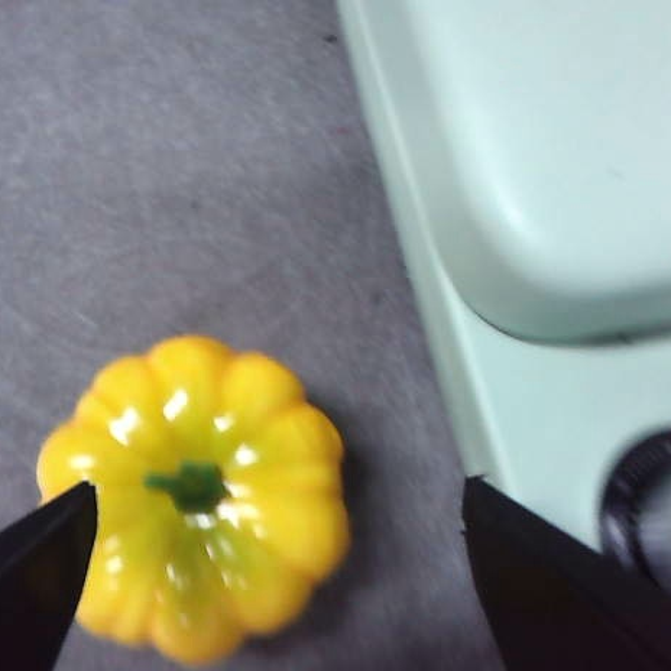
Q1. Relative move from jaws to the cooker?
A1. 82mm to the right, 12mm down, 12mm forward.

Q2. Robot, is the pumpkin under 90mm from your finger tips?
A2. Yes.

